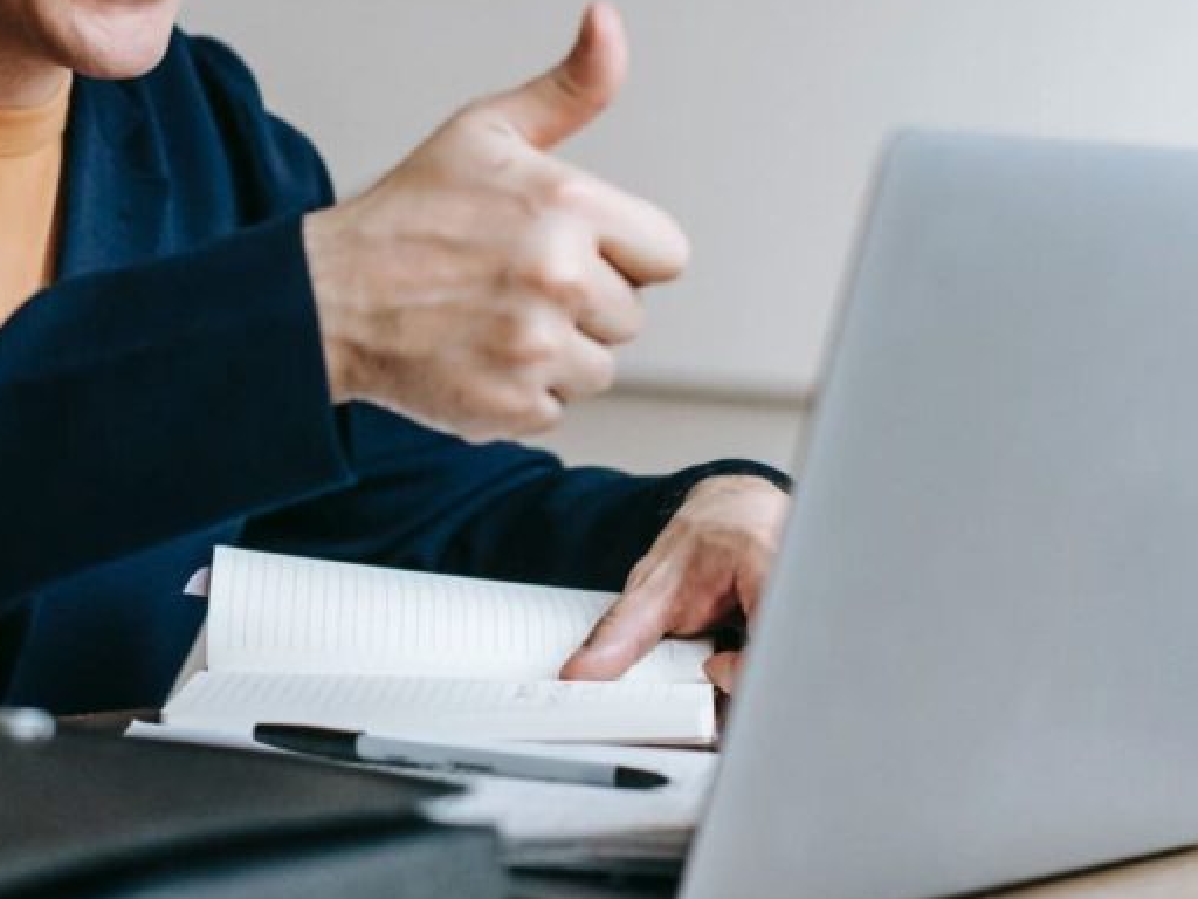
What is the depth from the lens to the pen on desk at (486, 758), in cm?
85.9
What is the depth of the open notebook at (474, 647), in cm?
107.0
